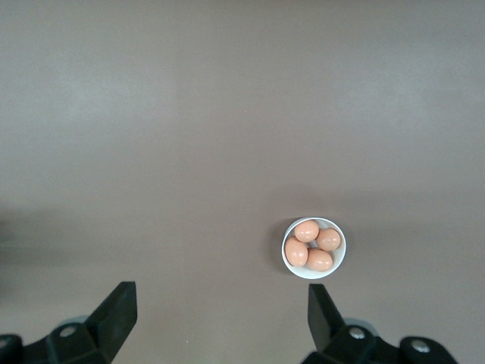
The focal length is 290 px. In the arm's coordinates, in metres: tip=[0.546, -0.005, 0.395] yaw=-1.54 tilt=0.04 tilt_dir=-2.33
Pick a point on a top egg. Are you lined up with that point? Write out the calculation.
Top egg: at (307, 230)
Where the gripper would land: (230, 185)
Error right in the picture: about 0.135 m
Error up in the picture: about -0.078 m
Picture right, in the arm's axes = (cos(yaw), sin(yaw)) = (cos(-1.54), sin(-1.54)) = (0.031, -1.000)
Picture up, in the arm's axes = (-sin(yaw), cos(yaw)) = (1.000, 0.031)
Move = error right * picture right + error up * picture up = 0.135 * (0.031, -1.000) + (-0.078) * (1.000, 0.031) = (-0.074, -0.137) m
Target = tip + move = (0.546, -0.005) + (-0.074, -0.137) = (0.472, -0.142) m
Distance to move = sqrt((-0.074)^2 + (-0.137)^2) = 0.156 m
Lined up (within 0.02 m)? 0.156 >= 0.02, so no
